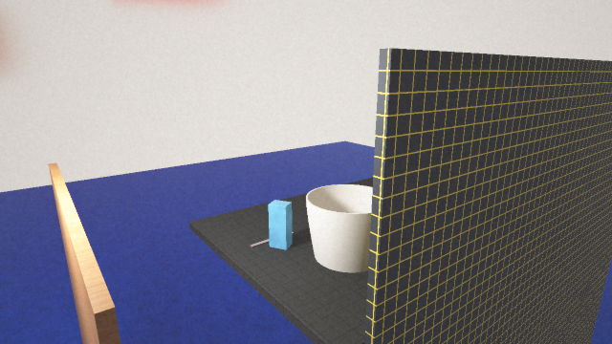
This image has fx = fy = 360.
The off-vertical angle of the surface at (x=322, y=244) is 9°.
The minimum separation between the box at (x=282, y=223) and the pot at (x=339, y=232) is 2.3 inches.
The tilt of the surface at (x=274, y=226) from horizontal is 90°.
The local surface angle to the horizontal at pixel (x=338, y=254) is 80°.
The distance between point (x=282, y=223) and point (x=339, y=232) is 8.4 inches.
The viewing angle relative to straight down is 75°.
